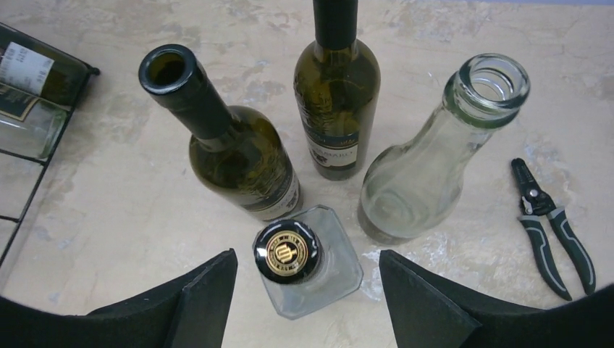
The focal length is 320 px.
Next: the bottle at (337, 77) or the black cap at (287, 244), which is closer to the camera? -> the black cap
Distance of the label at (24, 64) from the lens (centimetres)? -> about 41.7 cm
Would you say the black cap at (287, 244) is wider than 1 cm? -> yep
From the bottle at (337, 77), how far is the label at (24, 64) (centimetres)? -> about 45.2 cm
